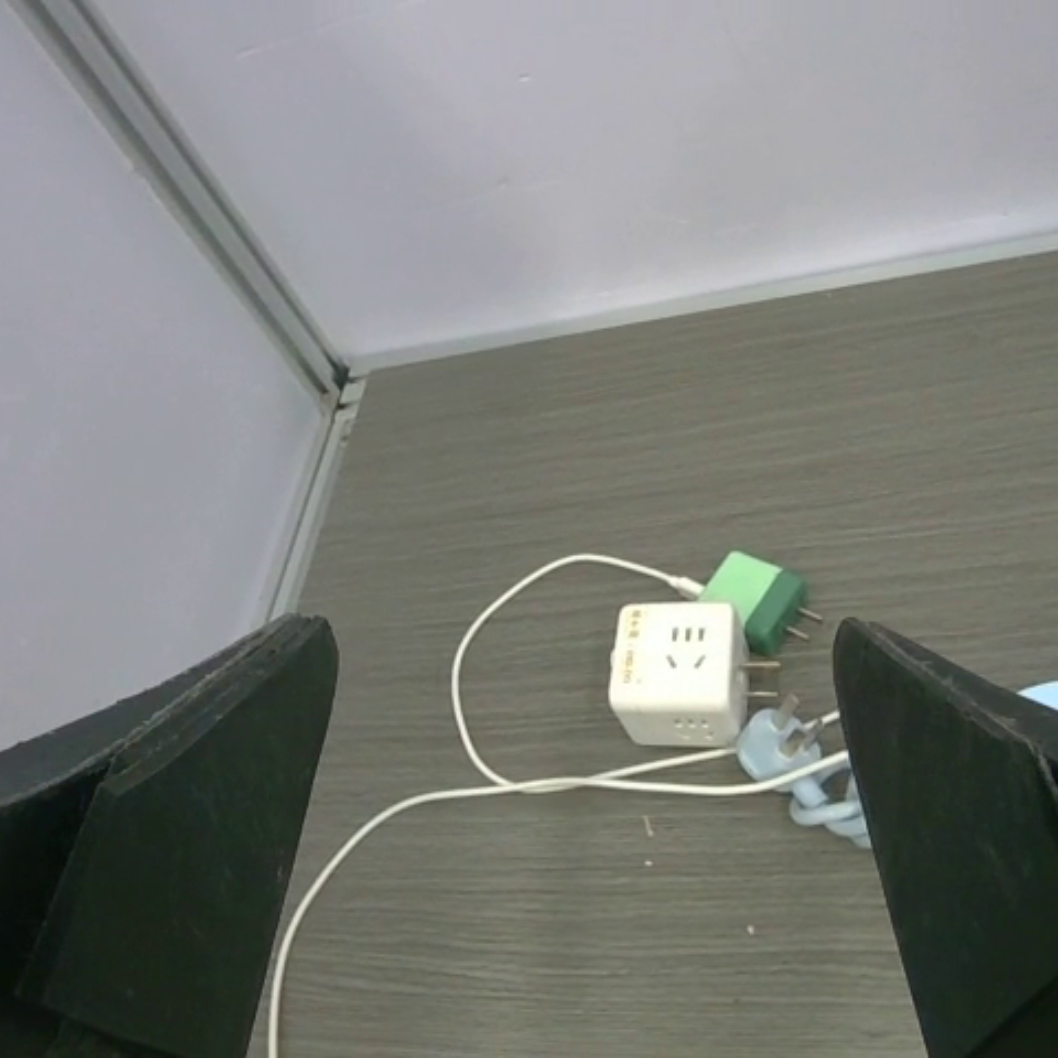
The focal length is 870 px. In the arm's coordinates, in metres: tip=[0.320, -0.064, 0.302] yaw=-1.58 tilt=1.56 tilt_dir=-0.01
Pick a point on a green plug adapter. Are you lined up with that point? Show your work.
Green plug adapter: at (752, 596)
Spot straight below the gripper: (772, 984)
Error right in the picture ≈ 0.017 m, after correcting for the viewing angle (in raw pixels, the point is left of the landing spot)
Error up in the picture ≈ 0.173 m
Picture right, in the arm's axes = (cos(yaw), sin(yaw)) = (cos(-1.58), sin(-1.58)) = (-0.009, -1.000)
Picture up, in the arm's axes = (-sin(yaw), cos(yaw)) = (1.000, -0.009)
Move = error right × picture right + error up × picture up = 0.017 × (-0.009, -1.000) + 0.173 × (1.000, -0.009) = (0.173, -0.019) m
Goal = tip + move = (0.320, -0.064) + (0.173, -0.019) = (0.493, -0.083) m
Distance to move = √(0.173² + (-0.019)²) = 0.174 m
Lined up (within 0.02 m)? 0.174 ≥ 0.02, so no
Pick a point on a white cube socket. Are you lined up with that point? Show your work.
White cube socket: at (679, 673)
Spot straight below the gripper: (772, 984)
Error right in the picture ≈ -0.019 m
Error up in the picture ≈ 0.120 m
Picture right, in the arm's axes = (cos(yaw), sin(yaw)) = (cos(-1.58), sin(-1.58)) = (-0.009, -1.000)
Picture up, in the arm's axes = (-sin(yaw), cos(yaw)) = (1.000, -0.009)
Move = error right × picture right + error up × picture up = -0.019 × (-0.009, -1.000) + 0.120 × (1.000, -0.009) = (0.120, 0.018) m
Goal = tip + move = (0.320, -0.064) + (0.120, 0.018) = (0.440, -0.046) m
Distance to move = √(0.120² + 0.018²) = 0.121 m
Lined up (within 0.02 m)? 0.121 ≥ 0.02, so no
